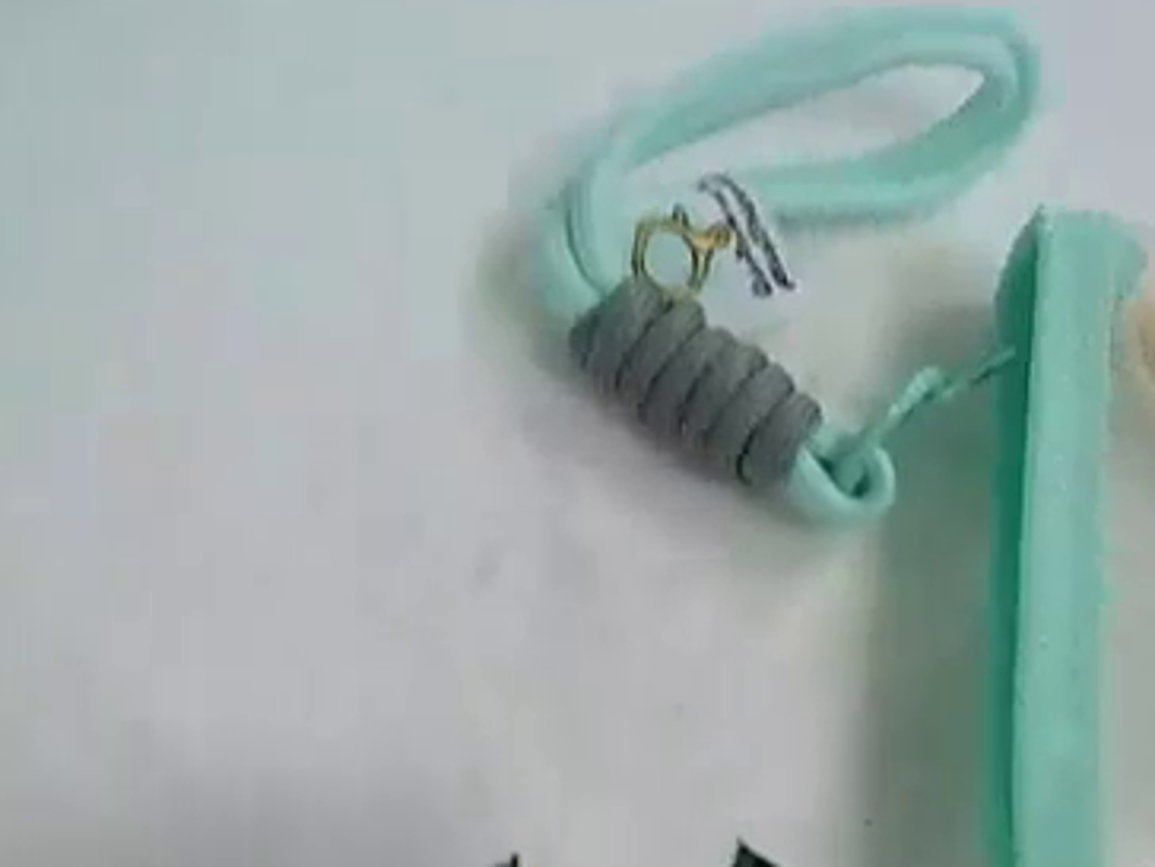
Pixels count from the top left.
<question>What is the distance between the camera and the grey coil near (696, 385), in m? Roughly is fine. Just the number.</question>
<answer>0.23</answer>
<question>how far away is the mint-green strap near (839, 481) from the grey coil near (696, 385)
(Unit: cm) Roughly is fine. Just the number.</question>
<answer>3</answer>
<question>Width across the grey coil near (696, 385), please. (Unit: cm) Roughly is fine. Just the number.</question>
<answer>2</answer>
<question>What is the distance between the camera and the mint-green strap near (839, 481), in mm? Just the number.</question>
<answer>233</answer>
